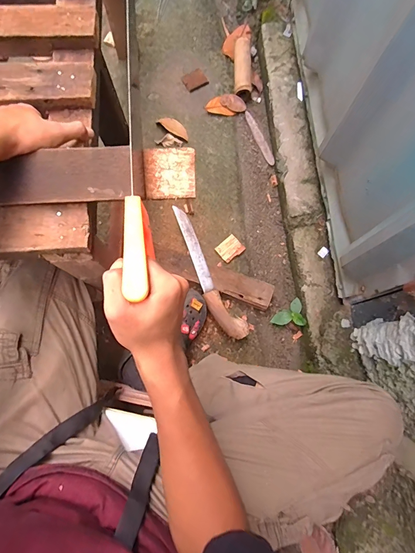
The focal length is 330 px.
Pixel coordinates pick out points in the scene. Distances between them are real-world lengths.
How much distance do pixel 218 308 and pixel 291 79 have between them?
0.669 m

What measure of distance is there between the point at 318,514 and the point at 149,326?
369 millimetres

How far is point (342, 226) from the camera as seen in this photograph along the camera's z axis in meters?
0.715

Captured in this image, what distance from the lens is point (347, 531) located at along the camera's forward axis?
2.162ft

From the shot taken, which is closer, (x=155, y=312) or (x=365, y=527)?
(x=155, y=312)

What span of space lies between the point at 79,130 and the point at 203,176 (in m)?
0.534

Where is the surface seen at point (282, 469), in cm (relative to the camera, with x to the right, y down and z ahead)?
(10.3, 26.4, 44.7)

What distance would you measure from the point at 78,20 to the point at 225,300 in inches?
23.45

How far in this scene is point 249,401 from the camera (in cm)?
55.8

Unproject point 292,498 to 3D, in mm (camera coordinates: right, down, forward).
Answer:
(111, 292, 429)

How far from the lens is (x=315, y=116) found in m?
0.820

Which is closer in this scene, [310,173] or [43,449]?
[43,449]

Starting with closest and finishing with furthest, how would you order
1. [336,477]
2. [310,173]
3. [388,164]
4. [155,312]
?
[155,312] < [336,477] < [388,164] < [310,173]

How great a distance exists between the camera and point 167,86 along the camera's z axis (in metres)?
0.963

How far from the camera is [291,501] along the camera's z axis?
0.428 meters

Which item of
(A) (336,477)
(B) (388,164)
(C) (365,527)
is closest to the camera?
(A) (336,477)

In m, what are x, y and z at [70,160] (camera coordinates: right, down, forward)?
(-0.155, -0.131, 0.370)

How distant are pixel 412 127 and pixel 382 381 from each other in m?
0.441

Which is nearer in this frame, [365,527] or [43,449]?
[43,449]

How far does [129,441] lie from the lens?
1.778ft

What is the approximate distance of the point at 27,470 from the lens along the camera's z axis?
376 mm

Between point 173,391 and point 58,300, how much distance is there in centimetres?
27.9

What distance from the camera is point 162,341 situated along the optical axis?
1.076 feet
